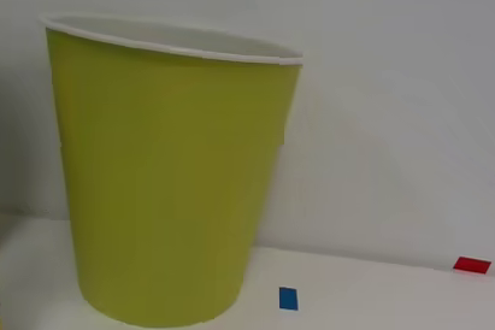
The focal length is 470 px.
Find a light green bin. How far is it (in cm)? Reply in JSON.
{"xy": [171, 188], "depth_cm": 34.3}
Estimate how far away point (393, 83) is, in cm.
49.4
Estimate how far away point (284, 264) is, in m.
0.539
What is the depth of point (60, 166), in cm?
53.0
